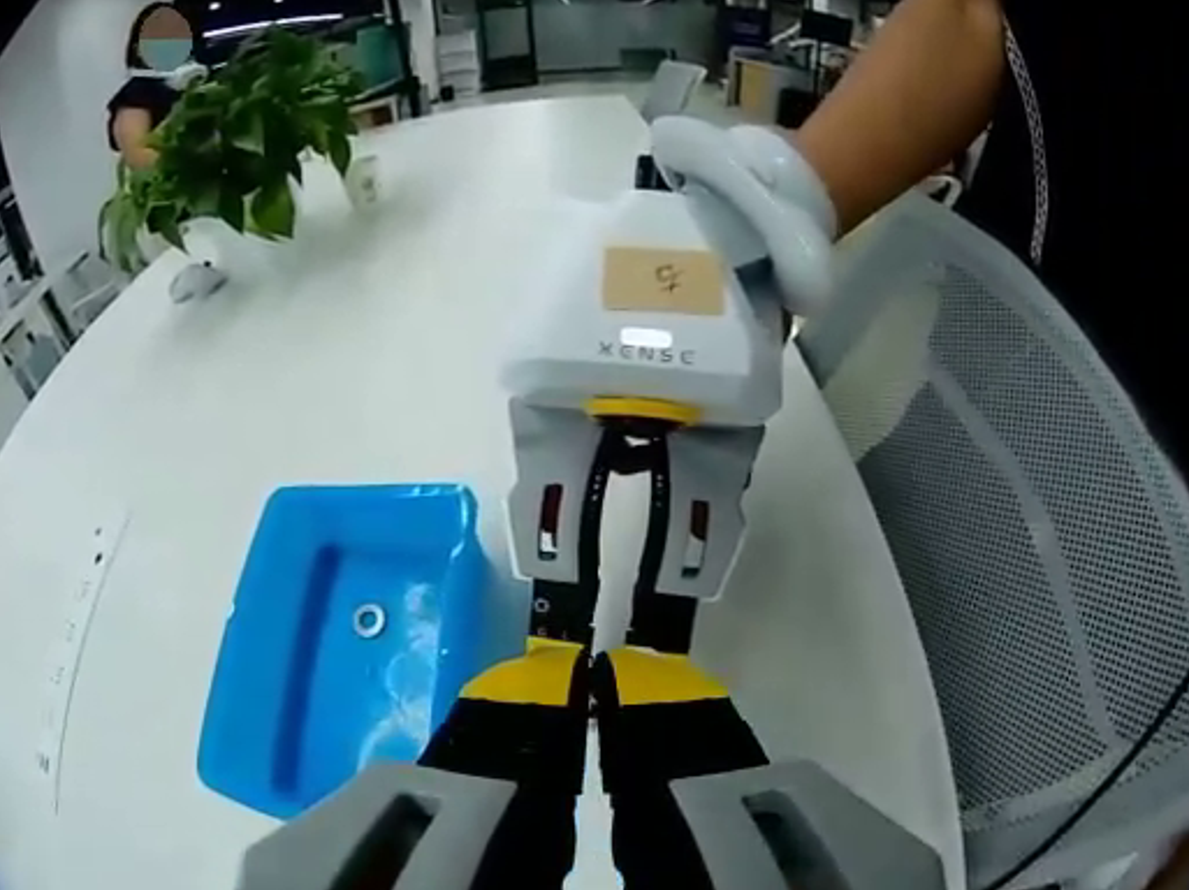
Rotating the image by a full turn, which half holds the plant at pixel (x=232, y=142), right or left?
left
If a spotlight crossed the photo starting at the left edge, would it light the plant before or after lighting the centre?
before
